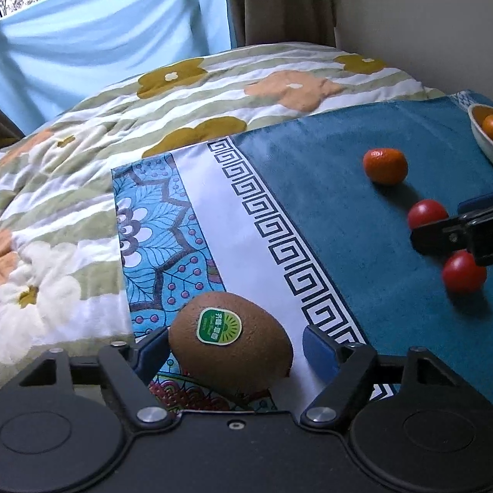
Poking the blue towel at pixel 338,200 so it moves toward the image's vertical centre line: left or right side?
Right

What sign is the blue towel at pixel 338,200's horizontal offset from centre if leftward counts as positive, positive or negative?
Negative

